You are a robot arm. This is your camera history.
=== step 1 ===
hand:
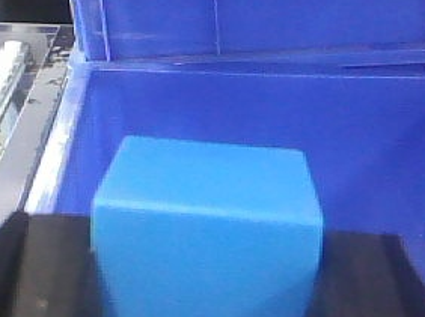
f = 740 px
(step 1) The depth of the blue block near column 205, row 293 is 117 millimeters.
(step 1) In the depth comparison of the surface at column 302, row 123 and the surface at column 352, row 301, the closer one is the surface at column 352, row 301.
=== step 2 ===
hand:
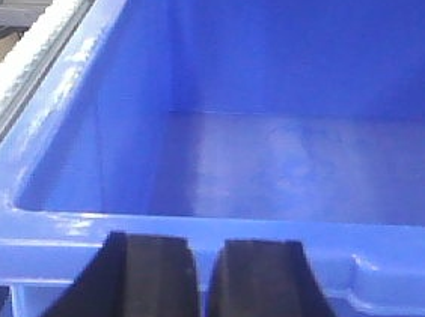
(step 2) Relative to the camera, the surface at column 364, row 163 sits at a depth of 611 millimeters.
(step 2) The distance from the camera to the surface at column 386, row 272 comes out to 207 millimeters.
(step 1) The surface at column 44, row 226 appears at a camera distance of 115 millimeters.
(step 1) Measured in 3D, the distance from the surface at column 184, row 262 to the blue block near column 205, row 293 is 6 millimeters.
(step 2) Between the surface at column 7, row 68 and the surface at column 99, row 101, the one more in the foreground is the surface at column 99, row 101.
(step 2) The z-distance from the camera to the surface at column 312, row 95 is 676 millimeters.
